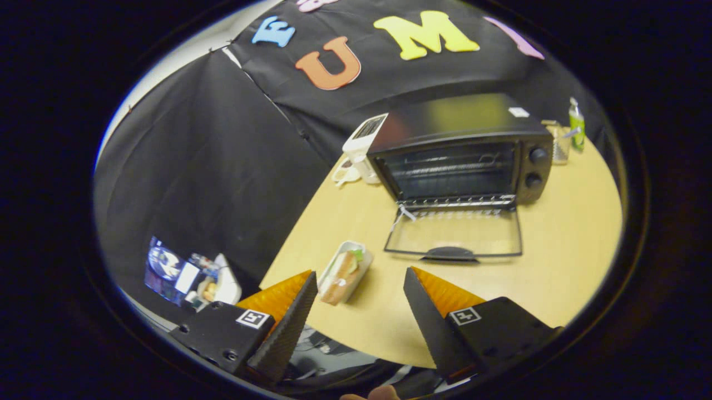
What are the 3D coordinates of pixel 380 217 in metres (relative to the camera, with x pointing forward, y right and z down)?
(0.482, 0.053, 0.045)

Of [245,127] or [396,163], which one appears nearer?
[396,163]

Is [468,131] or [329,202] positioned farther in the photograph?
[329,202]

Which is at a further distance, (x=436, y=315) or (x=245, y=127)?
(x=245, y=127)

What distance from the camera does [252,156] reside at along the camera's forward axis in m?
0.829

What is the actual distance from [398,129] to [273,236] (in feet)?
3.333

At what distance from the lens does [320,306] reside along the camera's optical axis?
33.8 cm

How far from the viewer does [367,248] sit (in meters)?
0.424

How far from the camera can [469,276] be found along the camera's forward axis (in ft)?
0.838

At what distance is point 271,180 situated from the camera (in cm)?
93.4

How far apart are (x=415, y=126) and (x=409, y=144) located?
0.259 feet

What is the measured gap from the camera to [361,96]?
2.224ft

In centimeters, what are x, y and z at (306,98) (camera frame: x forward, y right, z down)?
(75.4, -28.6, -63.0)

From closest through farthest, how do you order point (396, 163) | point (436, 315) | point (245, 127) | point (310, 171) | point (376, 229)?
point (436, 315) → point (396, 163) → point (376, 229) → point (245, 127) → point (310, 171)

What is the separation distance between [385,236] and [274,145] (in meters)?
0.869

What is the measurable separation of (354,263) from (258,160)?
0.878 metres

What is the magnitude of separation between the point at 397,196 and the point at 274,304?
0.374 meters

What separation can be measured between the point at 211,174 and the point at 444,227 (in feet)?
3.481

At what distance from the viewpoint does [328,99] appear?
736mm

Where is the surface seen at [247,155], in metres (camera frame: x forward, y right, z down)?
(0.810, -0.624, -0.298)

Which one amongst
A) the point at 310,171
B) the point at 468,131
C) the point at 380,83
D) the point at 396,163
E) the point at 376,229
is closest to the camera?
the point at 468,131

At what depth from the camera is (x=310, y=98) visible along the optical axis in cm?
74.9

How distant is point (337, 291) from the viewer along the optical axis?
27.7 centimetres
